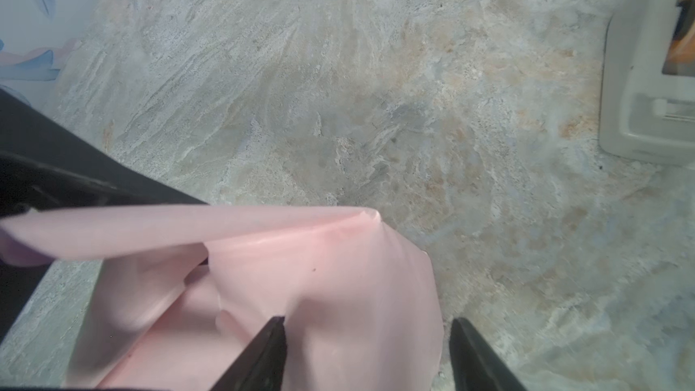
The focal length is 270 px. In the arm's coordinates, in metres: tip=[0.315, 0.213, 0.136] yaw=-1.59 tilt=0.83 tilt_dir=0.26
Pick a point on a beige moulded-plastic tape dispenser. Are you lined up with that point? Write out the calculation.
Beige moulded-plastic tape dispenser: pixel (682, 60)
Spot straight below the gripper: (412, 300)
Error right in the picture ≈ 0.176 m
Error up in the picture ≈ 0.131 m
Picture right, in the arm's axes = (cos(yaw), sin(yaw)) = (cos(-1.59), sin(-1.59)) = (-0.019, -1.000)
Picture up, in the arm's axes = (-sin(yaw), cos(yaw)) = (1.000, -0.019)
Move = error right · picture right + error up · picture up = 0.176 · (-0.019, -1.000) + 0.131 · (1.000, -0.019) = (0.128, -0.178) m
New position = tip + move = (0.315, 0.213) + (0.128, -0.178) = (0.443, 0.035) m
Length of the move = √(0.128² + (-0.178)²) = 0.219 m
Lined up (within 0.02 m)? 0.219 ≥ 0.02, so no
